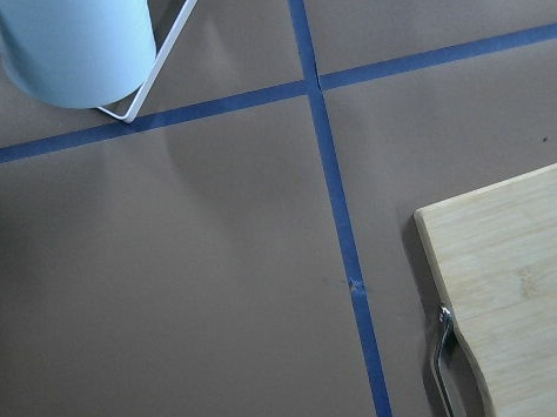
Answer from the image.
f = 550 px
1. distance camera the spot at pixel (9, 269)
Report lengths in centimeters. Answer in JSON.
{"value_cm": 34.9}
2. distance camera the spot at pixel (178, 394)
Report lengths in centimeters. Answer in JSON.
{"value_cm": 34.6}
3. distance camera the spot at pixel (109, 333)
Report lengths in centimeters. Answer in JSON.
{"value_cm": 34.7}
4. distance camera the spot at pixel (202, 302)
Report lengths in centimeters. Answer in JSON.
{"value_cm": 34.9}
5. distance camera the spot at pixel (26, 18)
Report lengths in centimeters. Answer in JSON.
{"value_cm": 22.0}
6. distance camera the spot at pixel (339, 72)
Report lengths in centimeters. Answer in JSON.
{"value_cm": 35.8}
